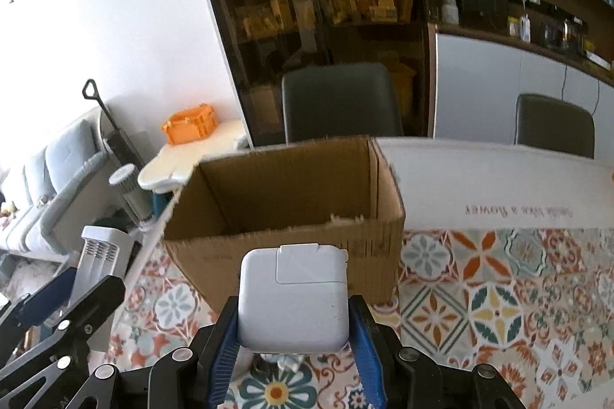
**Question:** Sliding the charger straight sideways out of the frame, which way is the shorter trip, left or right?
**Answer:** left

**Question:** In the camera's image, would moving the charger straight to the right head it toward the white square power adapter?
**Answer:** yes

